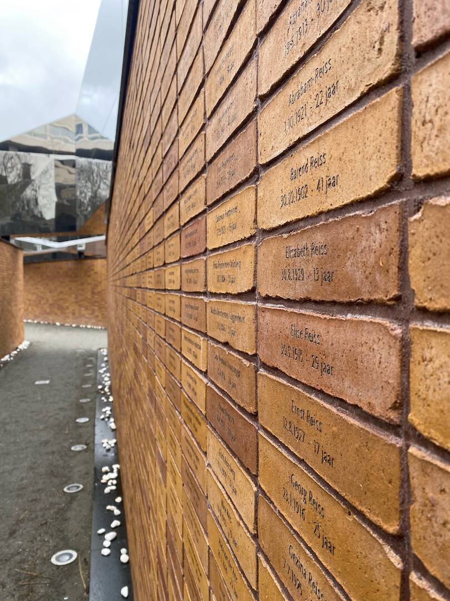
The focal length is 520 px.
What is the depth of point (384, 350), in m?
0.343
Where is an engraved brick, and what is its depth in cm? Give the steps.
Pixel: (330, 451)
Opposite edges: (259, 383), (399, 505)
Span in the image = sqrt((399 - 259)**2 + (505 - 383)**2) = 186 px
Real span ~ 12.5 cm
Depth = focal length * real span / span in the image = 520 * 12.5 / 186 = 34.9 cm
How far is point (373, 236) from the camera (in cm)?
34.5
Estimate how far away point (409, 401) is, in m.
0.341
